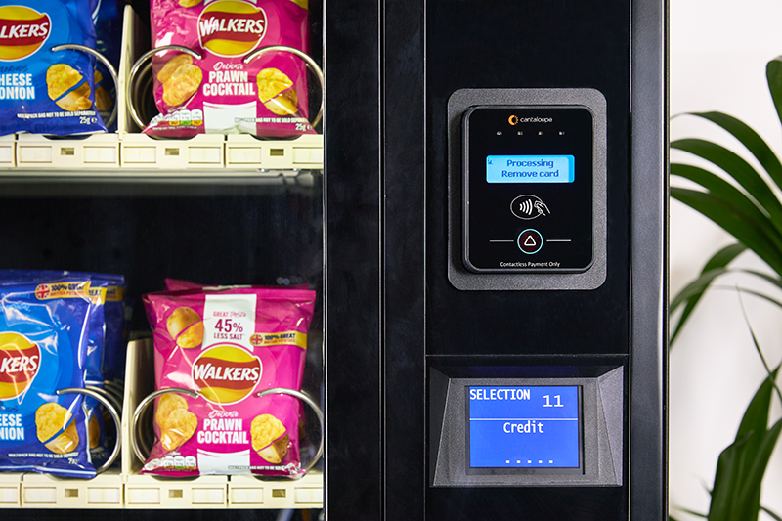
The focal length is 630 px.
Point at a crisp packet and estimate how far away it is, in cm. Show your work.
Pixel: (228, 380)
Edge pixels: (216, 472), (239, 286)
Size in pixels = √((239 − 216)² + (472 − 286)²) = 187 px
Real size ≈ 15.8 cm
Distance = focal length × real size / size in pixels = 630 × 15.8 / 187 = 53.2 cm
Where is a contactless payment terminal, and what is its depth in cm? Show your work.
Pixel: (529, 188)
Edge pixels: (527, 270), (529, 108)
Size in pixels = √((529 − 527)² + (270 − 108)²) = 162 px
Real size ≈ 11.8 cm
Distance = focal length × real size / size in pixels = 630 × 11.8 / 162 = 45.9 cm
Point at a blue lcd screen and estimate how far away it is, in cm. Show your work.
Pixel: (524, 427)
Edge pixels: (469, 425), (580, 428)
Size in pixels = √((580 − 469)² + (428 − 425)²) = 111 px
Real size ≈ 8.0 cm
Distance = focal length × real size / size in pixels = 630 × 8.0 / 111 = 45.4 cm
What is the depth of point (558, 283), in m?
0.458
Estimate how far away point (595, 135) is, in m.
0.457
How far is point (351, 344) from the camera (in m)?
0.456
